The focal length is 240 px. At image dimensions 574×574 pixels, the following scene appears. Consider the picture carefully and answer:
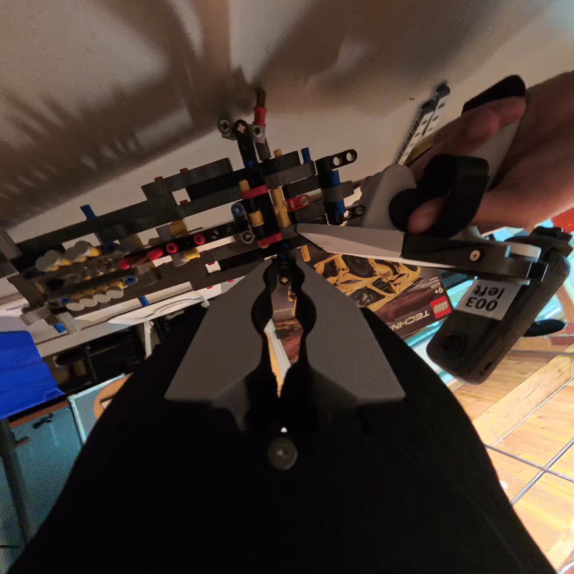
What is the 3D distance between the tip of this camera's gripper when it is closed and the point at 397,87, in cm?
14.3

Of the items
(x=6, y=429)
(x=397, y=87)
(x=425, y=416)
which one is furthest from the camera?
(x=6, y=429)

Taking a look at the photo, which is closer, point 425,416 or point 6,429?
point 425,416

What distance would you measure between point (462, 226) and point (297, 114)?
0.395ft

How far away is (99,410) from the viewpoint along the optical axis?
42.4 centimetres

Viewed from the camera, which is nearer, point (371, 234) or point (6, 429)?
point (371, 234)

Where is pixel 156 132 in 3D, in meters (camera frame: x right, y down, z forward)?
(-0.068, -0.080, 0.125)

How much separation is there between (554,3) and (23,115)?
0.292 metres

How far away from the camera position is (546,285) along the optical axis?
0.541ft

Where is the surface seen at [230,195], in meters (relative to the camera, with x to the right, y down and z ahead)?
(-0.032, -0.052, 0.138)

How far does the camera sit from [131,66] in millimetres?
94

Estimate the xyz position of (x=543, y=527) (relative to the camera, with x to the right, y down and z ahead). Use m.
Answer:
(2.267, 2.127, 2.127)

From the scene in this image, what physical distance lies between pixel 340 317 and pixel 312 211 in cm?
8.3

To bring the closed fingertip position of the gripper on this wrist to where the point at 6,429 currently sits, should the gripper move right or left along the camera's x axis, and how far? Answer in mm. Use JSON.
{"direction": "left", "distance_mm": 607}

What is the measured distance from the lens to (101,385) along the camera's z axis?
119.0cm

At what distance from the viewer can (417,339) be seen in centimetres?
216.3

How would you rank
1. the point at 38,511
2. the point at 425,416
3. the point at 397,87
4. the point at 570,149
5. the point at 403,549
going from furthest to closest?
the point at 38,511 > the point at 397,87 > the point at 570,149 > the point at 425,416 > the point at 403,549

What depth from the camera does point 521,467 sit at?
8.969 ft

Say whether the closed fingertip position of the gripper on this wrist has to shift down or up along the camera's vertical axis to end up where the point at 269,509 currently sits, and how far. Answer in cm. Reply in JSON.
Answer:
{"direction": "down", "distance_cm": 5.4}

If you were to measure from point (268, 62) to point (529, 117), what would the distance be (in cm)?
16.2

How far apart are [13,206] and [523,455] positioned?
14.800ft

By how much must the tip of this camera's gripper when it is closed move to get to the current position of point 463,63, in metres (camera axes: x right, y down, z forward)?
(0.122, -0.139, 0.014)

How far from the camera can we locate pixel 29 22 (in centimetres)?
7.3

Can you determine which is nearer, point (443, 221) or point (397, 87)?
point (443, 221)

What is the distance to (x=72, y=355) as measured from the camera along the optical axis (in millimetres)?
1793

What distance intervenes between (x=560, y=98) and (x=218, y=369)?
23.1 cm

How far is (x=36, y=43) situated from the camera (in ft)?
0.256
